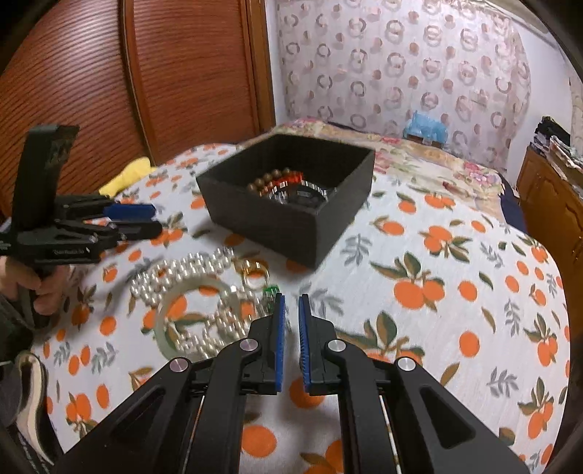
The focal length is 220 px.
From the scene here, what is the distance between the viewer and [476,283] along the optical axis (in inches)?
5.65

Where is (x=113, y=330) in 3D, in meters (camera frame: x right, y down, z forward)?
(-0.155, 0.074, 0.140)

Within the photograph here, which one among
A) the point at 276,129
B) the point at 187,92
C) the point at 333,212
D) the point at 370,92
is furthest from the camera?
the point at 370,92

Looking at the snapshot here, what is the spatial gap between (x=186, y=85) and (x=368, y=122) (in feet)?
5.173

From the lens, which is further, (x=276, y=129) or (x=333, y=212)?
(x=276, y=129)

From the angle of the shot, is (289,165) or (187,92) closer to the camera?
(289,165)

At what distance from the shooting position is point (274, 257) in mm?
187

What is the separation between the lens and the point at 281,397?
0.360 feet

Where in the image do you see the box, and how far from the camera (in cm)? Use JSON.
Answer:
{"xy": [277, 226], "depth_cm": 16.3}

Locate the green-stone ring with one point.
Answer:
(270, 292)

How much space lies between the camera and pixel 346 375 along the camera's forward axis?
0.207 ft

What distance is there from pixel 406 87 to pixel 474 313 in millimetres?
1982

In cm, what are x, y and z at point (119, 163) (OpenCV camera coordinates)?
(-69.5, -33.4, 67.1)

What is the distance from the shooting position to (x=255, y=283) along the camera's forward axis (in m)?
0.170

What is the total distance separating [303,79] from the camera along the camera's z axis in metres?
1.709

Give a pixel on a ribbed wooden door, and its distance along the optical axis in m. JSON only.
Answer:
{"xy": [182, 73], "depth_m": 0.688}

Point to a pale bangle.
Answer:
(171,314)

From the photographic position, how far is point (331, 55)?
55.84 inches

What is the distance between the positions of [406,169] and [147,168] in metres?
1.026

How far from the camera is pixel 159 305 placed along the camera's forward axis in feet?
0.506

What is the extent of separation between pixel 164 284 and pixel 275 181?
6.71 inches
